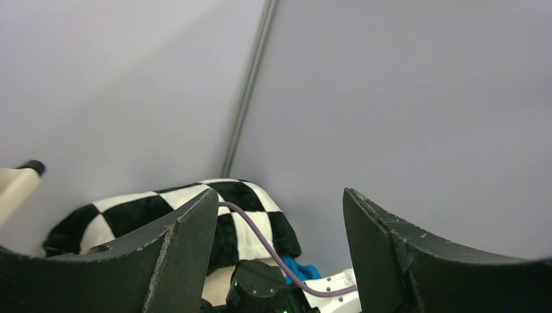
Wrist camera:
Operator: Which one is deeper in the image, the spot at pixel (498, 46) or the spot at pixel (229, 210)? Return JSON.
Robot: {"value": "spot at pixel (229, 210)"}
Operator: I'd like the distance from the camera to the spot at pixel (410, 192). Use millimetres. No need to be exact. Return JSON.
Robot: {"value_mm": 803}
Operator: Distance of the spot at pixel (222, 282) from the lens? Use millimetres. No need to be exact. Return JSON.
Robot: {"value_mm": 832}
